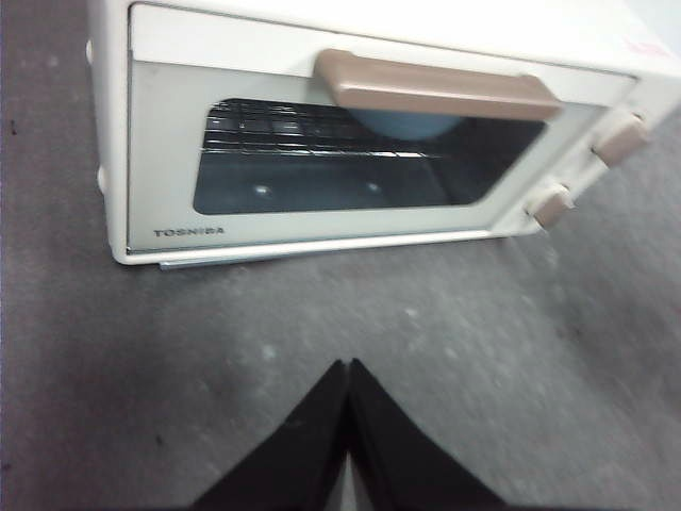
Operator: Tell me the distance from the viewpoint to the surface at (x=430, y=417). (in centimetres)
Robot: 34.7
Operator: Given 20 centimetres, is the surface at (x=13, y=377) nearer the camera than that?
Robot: no
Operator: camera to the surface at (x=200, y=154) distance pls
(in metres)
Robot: 0.247
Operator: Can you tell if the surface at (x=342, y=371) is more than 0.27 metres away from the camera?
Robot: no
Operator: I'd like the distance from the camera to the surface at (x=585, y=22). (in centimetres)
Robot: 30.7
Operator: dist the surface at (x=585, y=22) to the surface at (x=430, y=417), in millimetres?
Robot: 282
